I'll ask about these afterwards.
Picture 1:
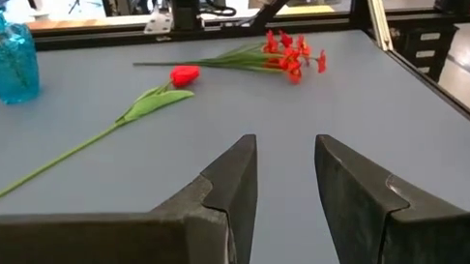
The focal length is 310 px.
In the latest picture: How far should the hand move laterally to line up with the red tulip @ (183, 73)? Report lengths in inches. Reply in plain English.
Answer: Laterally, the red tulip @ (183, 73) lies away from the gripper tips by 4.7 inches to the left.
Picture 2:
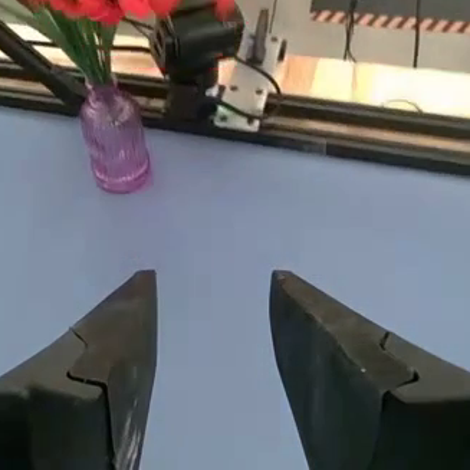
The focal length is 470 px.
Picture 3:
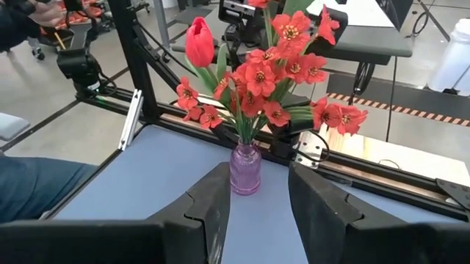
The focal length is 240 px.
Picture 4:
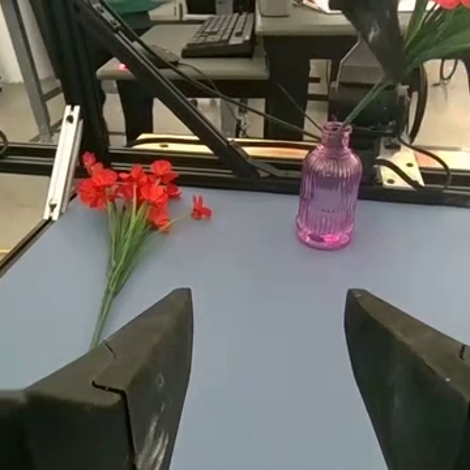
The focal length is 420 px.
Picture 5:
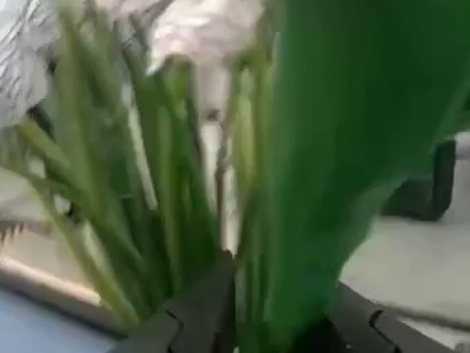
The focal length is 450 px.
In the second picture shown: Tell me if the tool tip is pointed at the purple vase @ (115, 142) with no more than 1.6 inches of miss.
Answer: No.
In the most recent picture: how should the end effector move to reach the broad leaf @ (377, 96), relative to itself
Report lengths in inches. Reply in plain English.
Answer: My fingers reach the broad leaf @ (377, 96) once I move 0.4 inches to the right, 1.9 inches up and 1.5 inches back.
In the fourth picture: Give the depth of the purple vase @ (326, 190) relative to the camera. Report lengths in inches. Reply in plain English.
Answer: Relative to the camera, the purple vase @ (326, 190) sits at a depth of 16.9 inches.
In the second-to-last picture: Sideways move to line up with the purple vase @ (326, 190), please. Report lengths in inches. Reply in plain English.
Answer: The side offset from the fingertips to the purple vase @ (326, 190) works out to 3.4 inches to the right.
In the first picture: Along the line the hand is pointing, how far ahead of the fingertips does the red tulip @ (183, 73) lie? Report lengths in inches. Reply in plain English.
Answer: Only counting the approach direction, the red tulip @ (183, 73) is forward of the fingertip plane by 13.6 inches.
